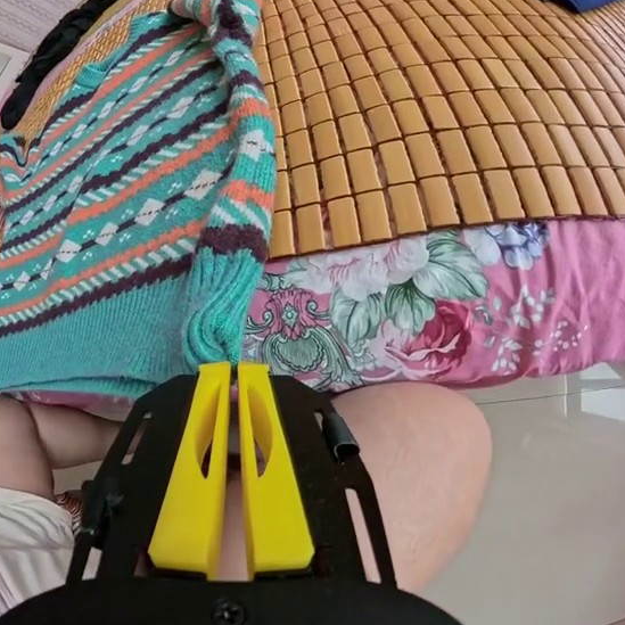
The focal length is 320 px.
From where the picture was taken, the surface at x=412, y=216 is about 215 millimetres away.
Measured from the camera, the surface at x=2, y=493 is 246 millimetres away.
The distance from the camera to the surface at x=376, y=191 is 226 millimetres.
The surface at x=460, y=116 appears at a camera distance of 215 millimetres.
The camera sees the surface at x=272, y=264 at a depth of 246 millimetres.
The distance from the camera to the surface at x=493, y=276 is 196 millimetres.
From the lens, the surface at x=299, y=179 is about 245 millimetres away.
